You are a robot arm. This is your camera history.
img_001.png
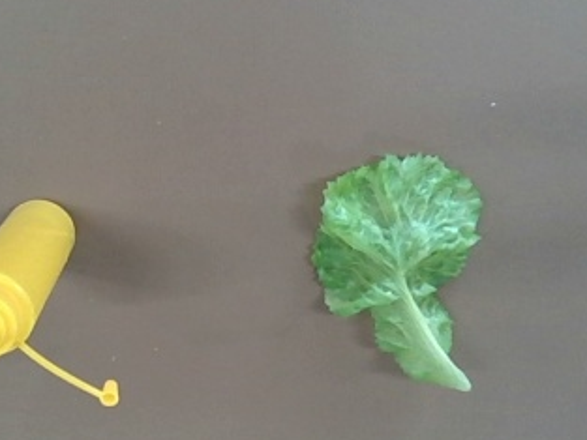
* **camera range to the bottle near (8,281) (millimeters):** 350
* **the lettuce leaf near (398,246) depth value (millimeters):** 494
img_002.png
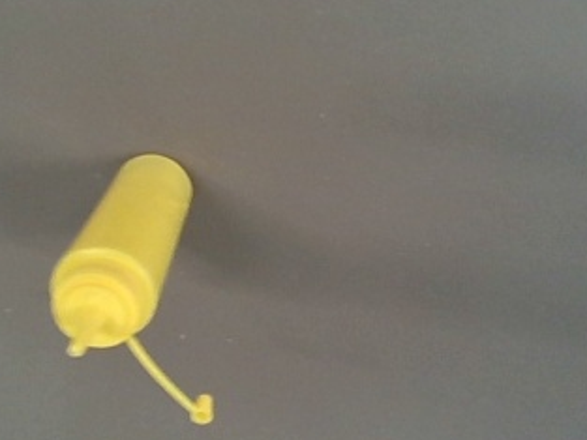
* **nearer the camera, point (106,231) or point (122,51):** point (106,231)
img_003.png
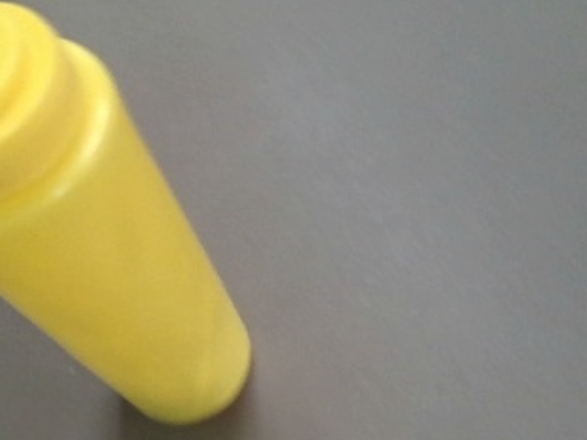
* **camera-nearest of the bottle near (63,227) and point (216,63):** bottle near (63,227)
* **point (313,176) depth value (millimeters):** 277
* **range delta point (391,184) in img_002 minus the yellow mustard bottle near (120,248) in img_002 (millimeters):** 123
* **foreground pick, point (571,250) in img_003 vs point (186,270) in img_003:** point (186,270) in img_003
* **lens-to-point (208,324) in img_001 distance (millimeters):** 519
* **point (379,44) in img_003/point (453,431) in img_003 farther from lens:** point (379,44) in img_003
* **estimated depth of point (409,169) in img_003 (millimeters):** 272
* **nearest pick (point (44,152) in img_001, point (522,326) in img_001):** point (44,152) in img_001
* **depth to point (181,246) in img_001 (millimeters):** 497
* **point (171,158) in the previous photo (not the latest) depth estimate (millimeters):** 435
